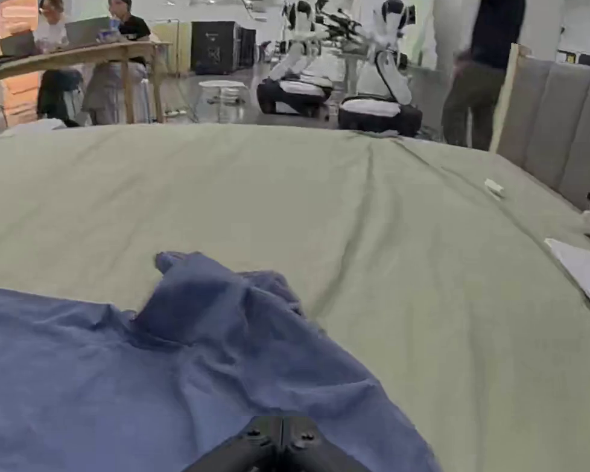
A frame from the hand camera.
Query: What's the depth of pixel <190, 180> in this frame? (Unit: meters) Round it. Just the number.
Result: 0.54
Query: Does pixel <226, 40> or pixel <555, 64> sit farther from the camera?
Result: pixel <226, 40>
Query: please estimate depth for pixel <155, 382>
(Unit: meters) Round it. Just the number.
Result: 0.21
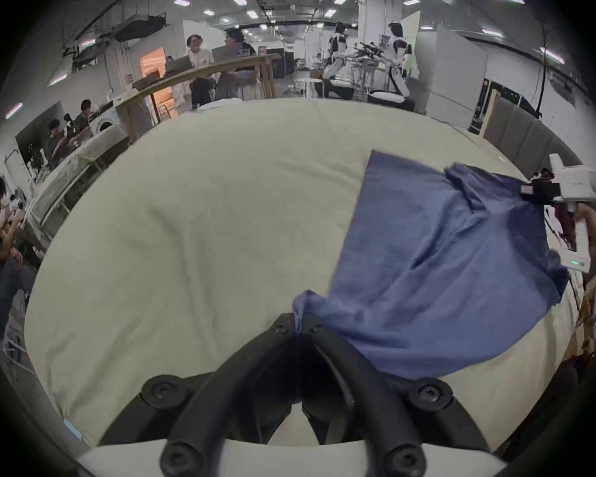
Query: What's the depth of pixel <310, 150> in this frame? (Unit: meters) Round it. Just the number.
Result: 0.35
Query: Does pixel <191, 239> or pixel <308, 359> sit farther from the camera?
Result: pixel <191, 239>
Query: please estimate depth for pixel <277, 279>
(Unit: meters) Round it. Just the number.
Result: 0.18
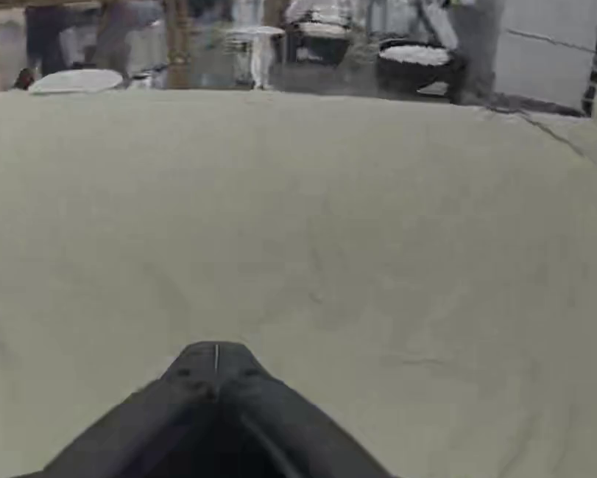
Query: What's the depth of pixel <403, 82> in this frame? (Unit: meters) Round it. Just the number.
Result: 2.87
Query: Does pixel <104, 126> or pixel <487, 69> sit farther from the camera?
Result: pixel <487, 69>
Query: please estimate depth for pixel <119, 192>
(Unit: meters) Round it. Just the number.
Result: 0.55
